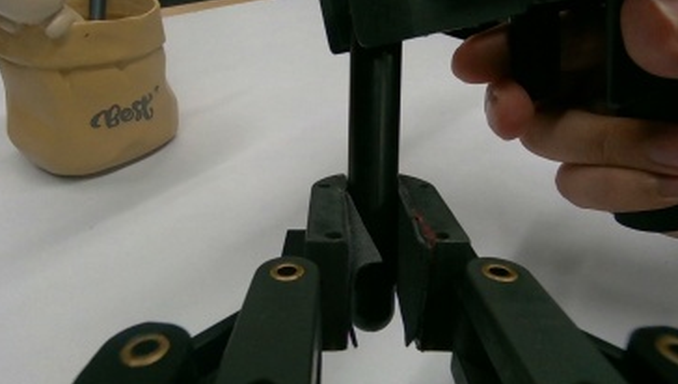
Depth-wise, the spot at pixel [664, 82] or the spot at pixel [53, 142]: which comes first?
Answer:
the spot at pixel [664, 82]
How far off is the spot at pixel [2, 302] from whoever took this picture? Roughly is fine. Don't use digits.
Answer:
one hundred forty-eight millimetres
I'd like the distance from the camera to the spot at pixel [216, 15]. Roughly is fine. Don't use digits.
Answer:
four hundred forty-six millimetres
